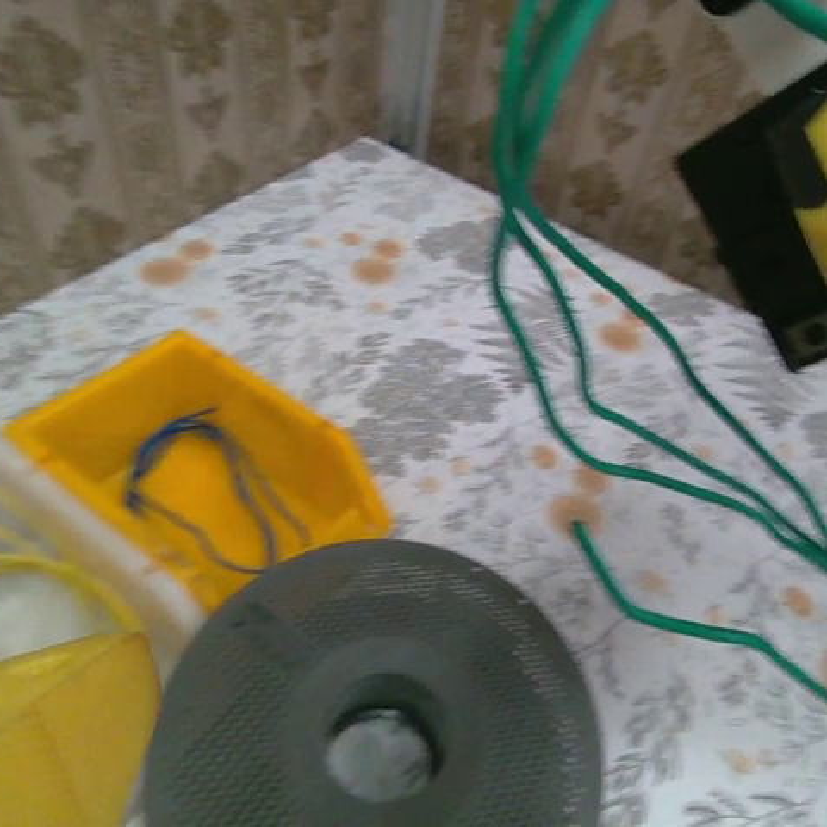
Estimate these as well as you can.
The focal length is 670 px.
### With pixel x growing to the right, is the spool's x-coordinate smaller or larger than the gripper's in the camera image?
smaller

### To get the yellow bin at pixel (x=85, y=435) out of the picture by the shortest sideways route, do I slide it right or left?
left

### For someone behind the camera facing the same way, is the yellow bin at pixel (x=85, y=435) on their right-hand side?
no

### If this image were spun half a turn, would the gripper appear left of the spool?
yes

